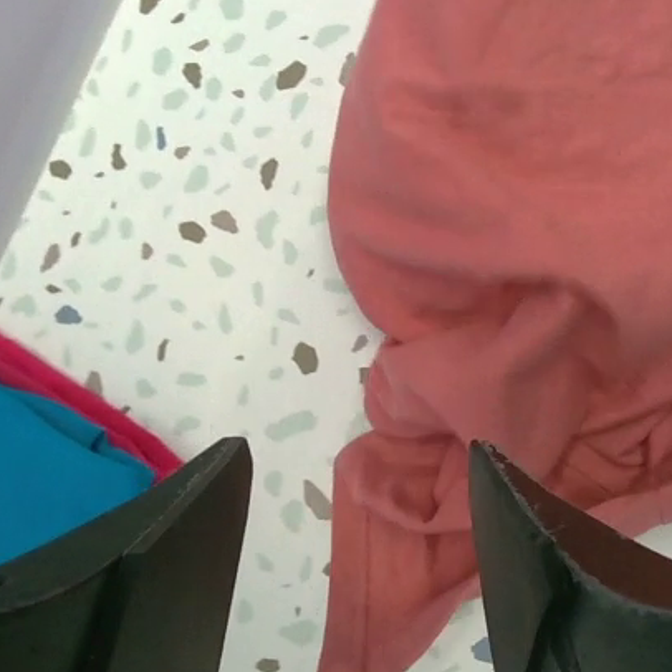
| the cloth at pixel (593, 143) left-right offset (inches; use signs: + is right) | 3.6 |
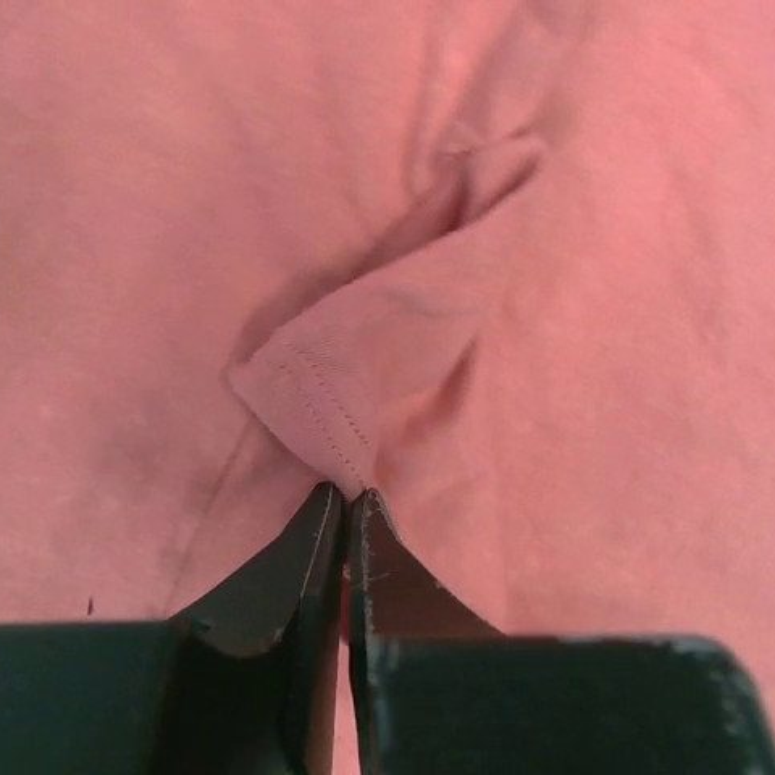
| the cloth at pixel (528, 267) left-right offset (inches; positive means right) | 1.7 |
